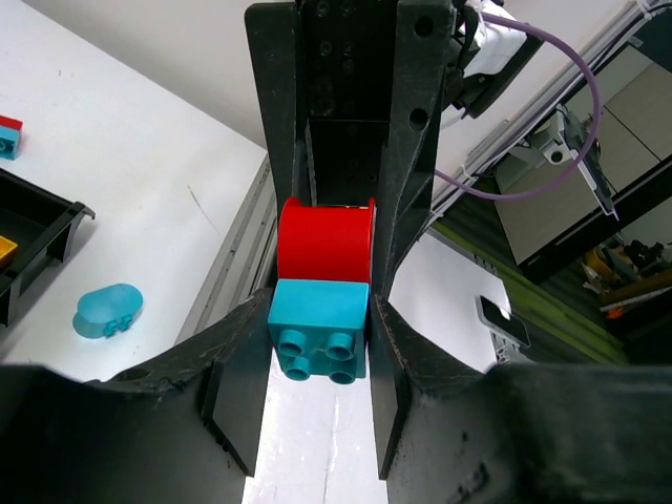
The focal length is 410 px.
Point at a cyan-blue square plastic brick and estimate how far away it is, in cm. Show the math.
Position in the image: (318, 315)
Edges: (268, 329), (363, 333)
Apparent span = sqrt((363 - 268)**2 + (333 - 329)**2) = 95 px
Real span ~ 3.1 cm
Distance = focal length * real span / apparent span = 410 * 3.1 / 95 = 13.4 cm
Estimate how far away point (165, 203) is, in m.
0.586
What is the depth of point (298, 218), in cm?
14.5
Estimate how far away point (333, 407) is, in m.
0.536
